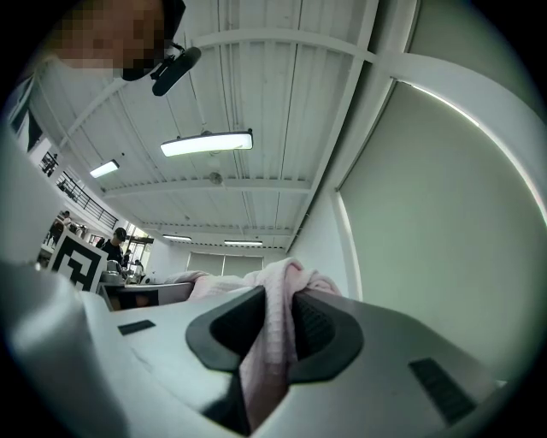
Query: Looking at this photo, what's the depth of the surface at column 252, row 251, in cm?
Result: 467.9cm
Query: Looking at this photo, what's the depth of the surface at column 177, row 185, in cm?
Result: 199.0cm
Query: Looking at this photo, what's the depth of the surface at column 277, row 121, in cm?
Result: 131.3cm
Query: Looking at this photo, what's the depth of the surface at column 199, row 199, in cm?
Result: 256.4cm
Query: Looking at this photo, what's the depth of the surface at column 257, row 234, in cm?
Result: 368.5cm
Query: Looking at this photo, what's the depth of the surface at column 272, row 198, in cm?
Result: 259.6cm
